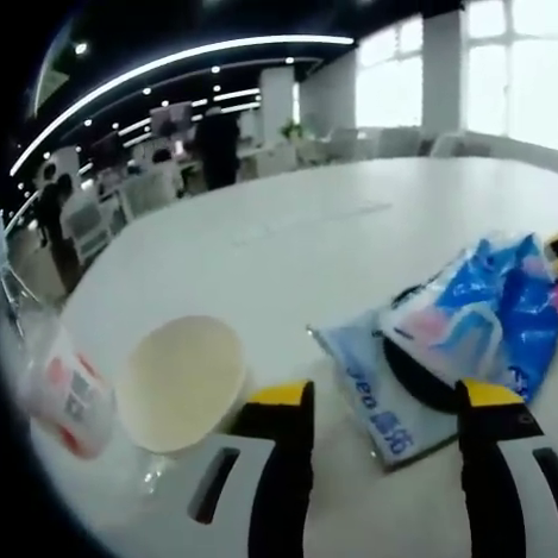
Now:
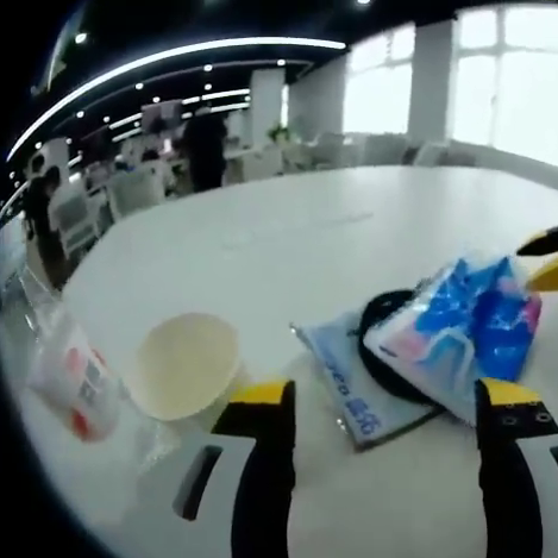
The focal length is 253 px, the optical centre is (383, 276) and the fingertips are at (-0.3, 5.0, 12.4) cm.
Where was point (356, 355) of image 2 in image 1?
[382, 358]
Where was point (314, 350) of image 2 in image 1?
[335, 354]
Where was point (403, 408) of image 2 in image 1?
[438, 421]
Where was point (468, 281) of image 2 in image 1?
[491, 261]
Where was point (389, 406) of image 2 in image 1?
[422, 419]
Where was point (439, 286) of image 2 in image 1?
[460, 266]
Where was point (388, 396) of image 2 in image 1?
[420, 407]
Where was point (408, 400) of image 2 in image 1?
[442, 410]
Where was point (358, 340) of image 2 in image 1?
[384, 342]
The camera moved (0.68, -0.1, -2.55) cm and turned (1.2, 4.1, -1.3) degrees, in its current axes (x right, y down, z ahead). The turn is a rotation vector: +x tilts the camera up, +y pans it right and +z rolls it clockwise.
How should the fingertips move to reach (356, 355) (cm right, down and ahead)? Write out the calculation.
Match in image 1: (382, 358)
Lens distortion: small
Without the rotation = (382, 358) rotated by (-1.2, -4.1, 1.3) degrees = (362, 364)
Parallax in y = 364 - 355 = 9 px, too small to triangulate
Estimated depth ≈ 19.2 cm
Right of the camera ≈ -2.2 cm
Down from the camera ≈ 6.2 cm
From the fingertips = (right, down, depth) - fingertips = (-2.2, 6.2, 19.2) - (-0.3, 5.0, 12.4) = (-1.9, 1.2, 6.8) cm
Between the fingers? no
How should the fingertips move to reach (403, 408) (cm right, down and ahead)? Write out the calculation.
Match in image 1: (438, 421)
Lens distortion: too large to triangulate
Estimated depth ≈ 15.5 cm
Right of the camera ≈ 1.4 cm
Down from the camera ≈ 9.0 cm
From the fingertips = (right, down, depth) - fingertips = (1.4, 9.0, 15.5) - (-0.3, 5.0, 12.4) = (1.7, 4.0, 3.1) cm
Between the fingers? no
